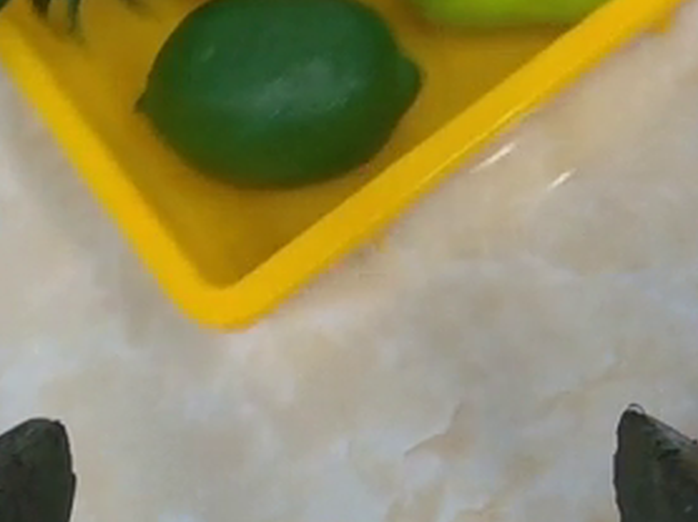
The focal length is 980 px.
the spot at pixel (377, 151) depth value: 32.2 cm
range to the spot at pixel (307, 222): 34.5 cm
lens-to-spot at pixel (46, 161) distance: 36.6 cm
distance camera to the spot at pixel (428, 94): 35.4 cm
